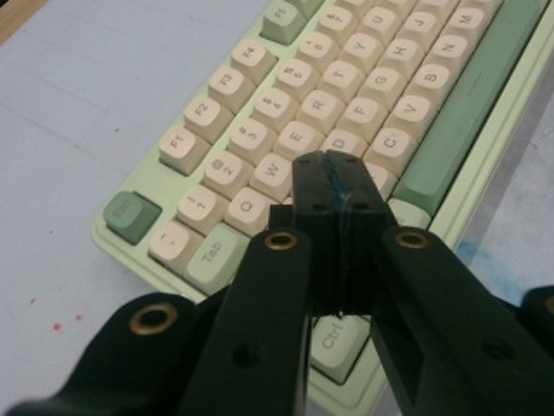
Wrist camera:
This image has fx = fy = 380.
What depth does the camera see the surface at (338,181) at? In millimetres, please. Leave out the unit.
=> 97
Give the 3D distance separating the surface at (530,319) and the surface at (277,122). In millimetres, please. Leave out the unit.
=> 131
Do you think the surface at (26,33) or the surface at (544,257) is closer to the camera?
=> surface at (544,257)
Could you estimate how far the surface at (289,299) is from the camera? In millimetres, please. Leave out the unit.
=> 62
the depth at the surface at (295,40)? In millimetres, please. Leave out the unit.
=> 193
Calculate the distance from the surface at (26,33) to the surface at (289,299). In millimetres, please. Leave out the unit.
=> 368
